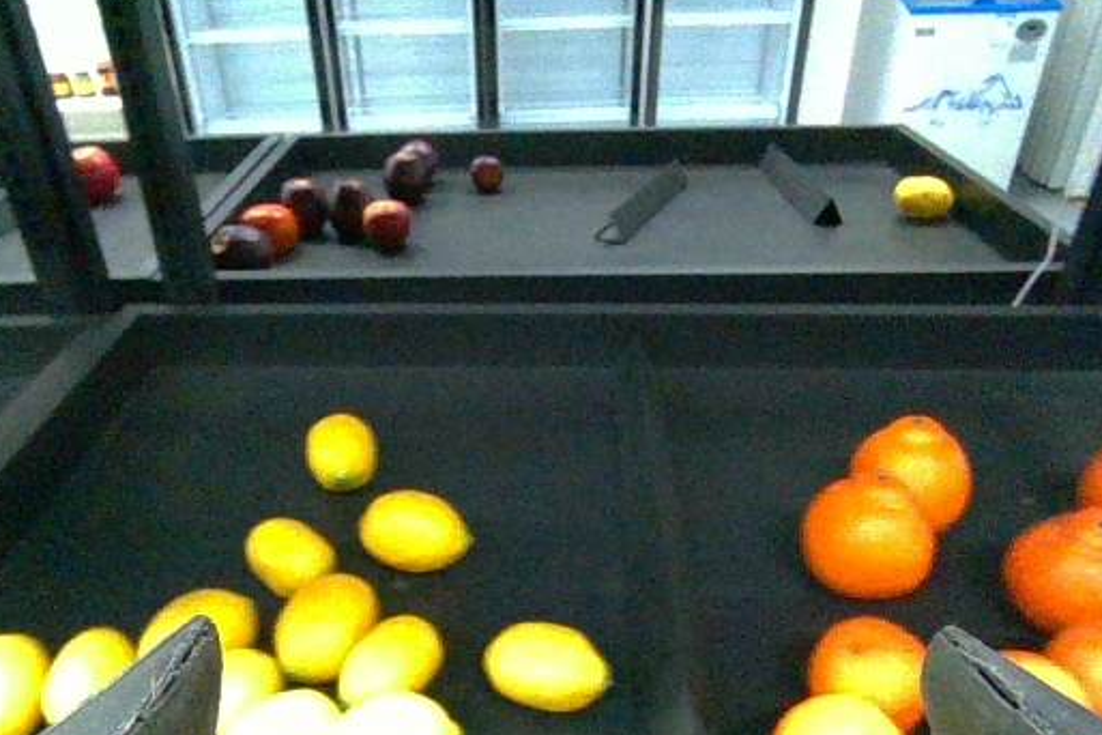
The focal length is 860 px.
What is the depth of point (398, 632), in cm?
58.7
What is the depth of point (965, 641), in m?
0.09
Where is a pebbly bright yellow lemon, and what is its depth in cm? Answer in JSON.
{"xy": [411, 531], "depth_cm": 68.0}
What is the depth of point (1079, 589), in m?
0.57
